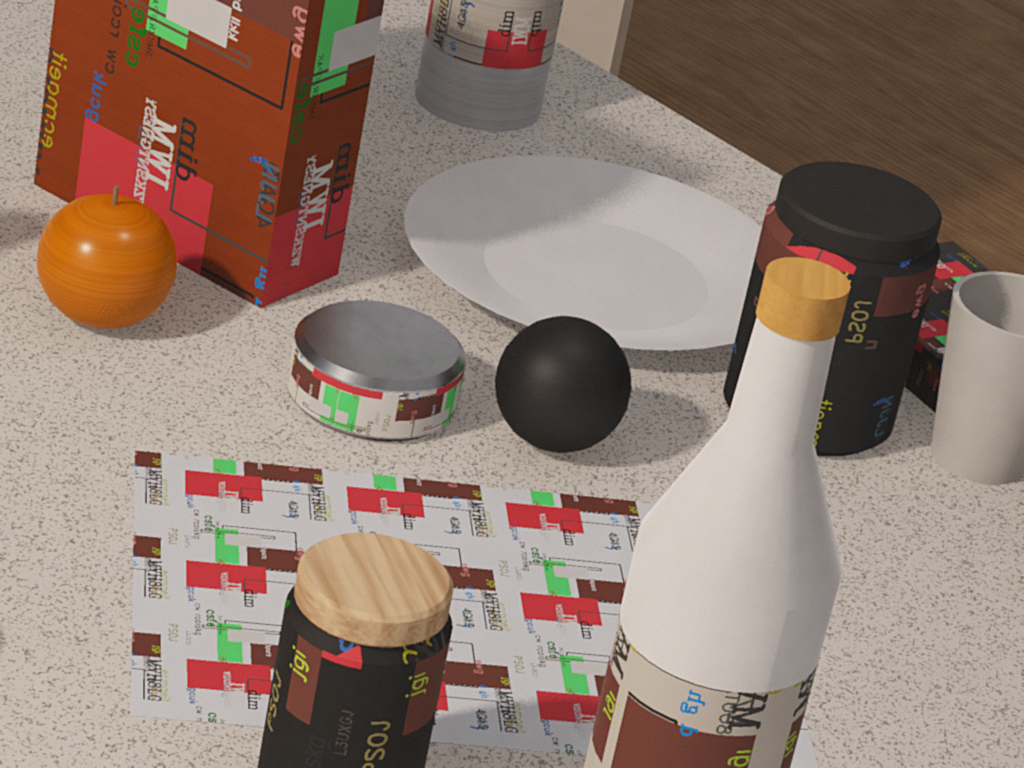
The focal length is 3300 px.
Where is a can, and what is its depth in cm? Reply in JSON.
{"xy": [376, 370], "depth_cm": 158.6}
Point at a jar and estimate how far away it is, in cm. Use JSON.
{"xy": [359, 656], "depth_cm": 128.0}
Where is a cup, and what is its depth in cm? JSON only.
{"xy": [983, 381], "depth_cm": 163.3}
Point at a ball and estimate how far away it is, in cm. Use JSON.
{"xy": [563, 384], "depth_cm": 157.7}
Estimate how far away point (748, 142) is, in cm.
371.1
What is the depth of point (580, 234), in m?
1.82
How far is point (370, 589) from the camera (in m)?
1.29
